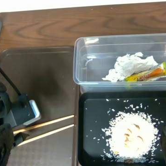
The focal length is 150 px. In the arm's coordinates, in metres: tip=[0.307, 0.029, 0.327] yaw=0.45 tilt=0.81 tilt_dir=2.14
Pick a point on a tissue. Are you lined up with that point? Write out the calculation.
Tissue: pixel (130, 67)
Where the gripper would land if lowered straight down: (100, 140)
Error right in the image ~ 0.093 m
Error up in the image ~ 0.200 m
Image right, in the arm's axes = (cos(yaw), sin(yaw)) = (cos(0.45), sin(0.45)) = (0.900, 0.435)
Image up, in the arm's axes = (-sin(yaw), cos(yaw)) = (-0.435, 0.900)
Move = error right * image right + error up * image up = 0.093 * (0.900, 0.435) + 0.200 * (-0.435, 0.900) = (-0.003, 0.220) m
Goal = tip + move = (0.307, 0.029) + (-0.003, 0.220) = (0.304, 0.249) m
Distance to move = sqrt((-0.003)**2 + 0.220**2) = 0.220 m
Lined up (within 0.02 m)? 0.220 >= 0.02, so no
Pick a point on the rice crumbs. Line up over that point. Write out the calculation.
Rice crumbs: pixel (132, 131)
Where the gripper would land if lowered straight down: (100, 140)
Error right in the image ~ 0.086 m
Error up in the image ~ 0.022 m
Image right, in the arm's axes = (cos(yaw), sin(yaw)) = (cos(0.45), sin(0.45)) = (0.900, 0.435)
Image up, in the arm's axes = (-sin(yaw), cos(yaw)) = (-0.435, 0.900)
Move = error right * image right + error up * image up = 0.086 * (0.900, 0.435) + 0.022 * (-0.435, 0.900) = (0.068, 0.057) m
Goal = tip + move = (0.307, 0.029) + (0.068, 0.057) = (0.375, 0.086) m
Distance to move = sqrt(0.068**2 + 0.057**2) = 0.089 m
Already lined up (within 0.02 m)? 0.089 >= 0.02, so no
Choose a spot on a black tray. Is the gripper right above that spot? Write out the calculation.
Black tray: pixel (91, 106)
Where the gripper would land if lowered straight down: (100, 140)
Error right in the image ~ -0.025 m
Error up in the image ~ 0.092 m
Image right, in the arm's axes = (cos(yaw), sin(yaw)) = (cos(0.45), sin(0.45)) = (0.900, 0.435)
Image up, in the arm's axes = (-sin(yaw), cos(yaw)) = (-0.435, 0.900)
Move = error right * image right + error up * image up = -0.025 * (0.900, 0.435) + 0.092 * (-0.435, 0.900) = (-0.063, 0.072) m
Goal = tip + move = (0.307, 0.029) + (-0.063, 0.072) = (0.244, 0.101) m
Distance to move = sqrt((-0.063)**2 + 0.072**2) = 0.096 m
Lined up (within 0.02 m)? 0.096 >= 0.02, so no
